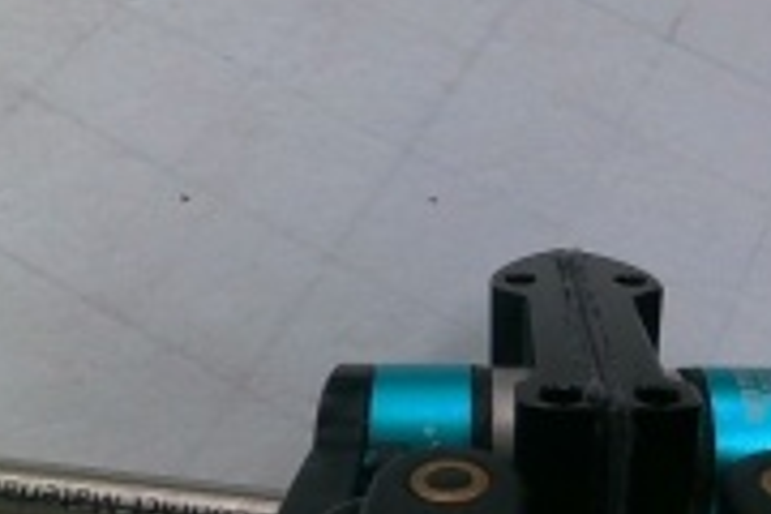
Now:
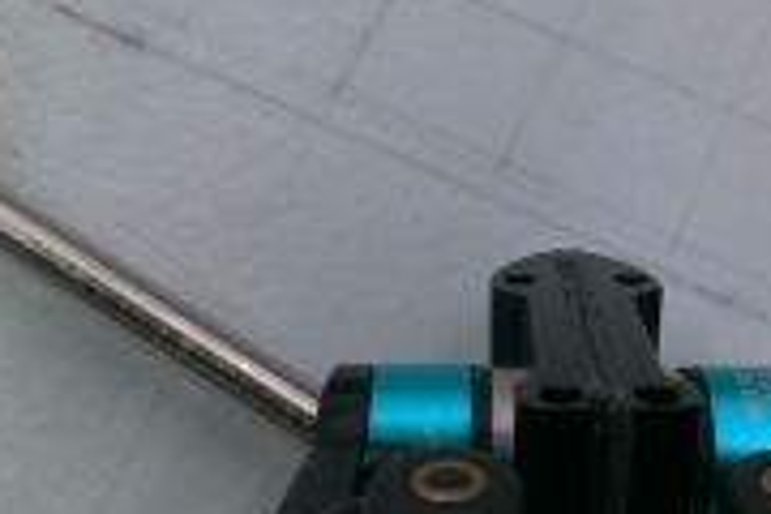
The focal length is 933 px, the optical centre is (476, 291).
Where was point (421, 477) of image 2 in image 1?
on the gripper
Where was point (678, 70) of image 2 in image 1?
out of view
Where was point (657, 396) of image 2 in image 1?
on the gripper
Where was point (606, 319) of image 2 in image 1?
on the gripper
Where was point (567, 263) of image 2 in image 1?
on the gripper
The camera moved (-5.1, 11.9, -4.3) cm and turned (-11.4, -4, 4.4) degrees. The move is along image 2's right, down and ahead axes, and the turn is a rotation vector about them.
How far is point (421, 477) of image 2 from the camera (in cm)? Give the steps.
In image 1: it moves with the camera, so can't triangulate
Estimated depth: about 7.0 cm
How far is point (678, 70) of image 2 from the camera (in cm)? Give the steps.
In image 1: out of view, so can't triangulate
Estimated depth: about 12.4 cm
